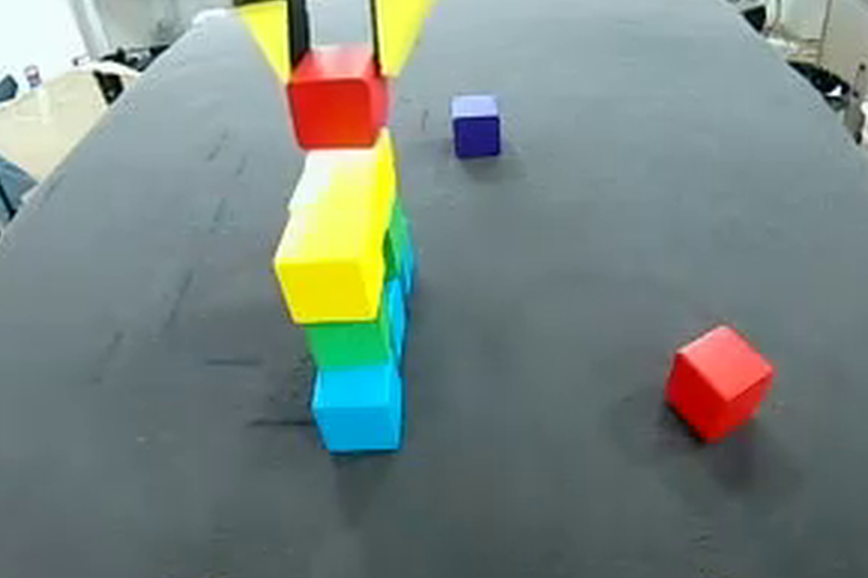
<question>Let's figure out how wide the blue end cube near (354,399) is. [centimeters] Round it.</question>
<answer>3 centimetres</answer>
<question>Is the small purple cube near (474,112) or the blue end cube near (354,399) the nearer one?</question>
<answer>the blue end cube</answer>
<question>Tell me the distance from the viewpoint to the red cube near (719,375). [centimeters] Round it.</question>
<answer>23 centimetres</answer>
